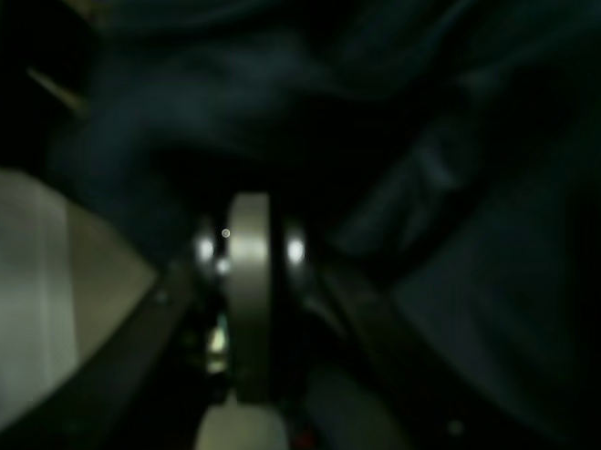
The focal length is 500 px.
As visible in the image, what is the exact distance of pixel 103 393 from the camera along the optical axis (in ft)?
0.20

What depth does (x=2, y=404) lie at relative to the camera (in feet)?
4.20

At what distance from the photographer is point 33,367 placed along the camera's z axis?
4.557 ft

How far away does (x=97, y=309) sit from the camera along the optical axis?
4.805 ft

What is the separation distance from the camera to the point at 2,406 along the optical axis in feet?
4.20

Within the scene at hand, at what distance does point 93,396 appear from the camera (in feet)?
0.20

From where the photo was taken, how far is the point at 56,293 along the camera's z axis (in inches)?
61.06

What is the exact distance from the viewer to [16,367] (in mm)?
1355

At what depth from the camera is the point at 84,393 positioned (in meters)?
0.06
